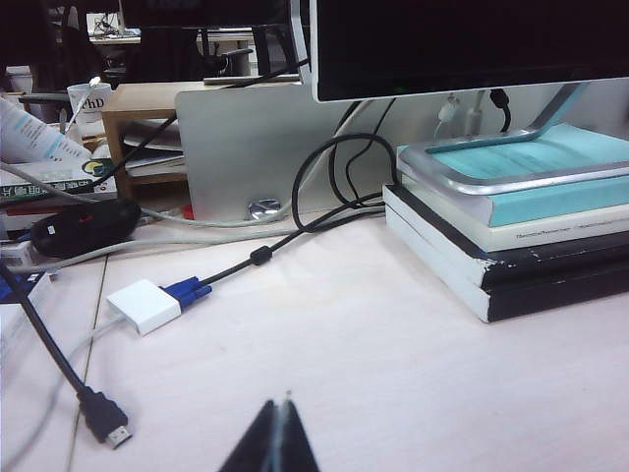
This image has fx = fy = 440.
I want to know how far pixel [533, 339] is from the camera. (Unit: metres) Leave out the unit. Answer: 0.371
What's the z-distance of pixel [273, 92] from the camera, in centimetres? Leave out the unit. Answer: 51.0
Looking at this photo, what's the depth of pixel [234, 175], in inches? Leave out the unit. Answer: 21.5
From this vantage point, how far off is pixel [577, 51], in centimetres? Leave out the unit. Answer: 41.7
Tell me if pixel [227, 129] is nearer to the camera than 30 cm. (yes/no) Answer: no
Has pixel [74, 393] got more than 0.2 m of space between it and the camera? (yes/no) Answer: yes
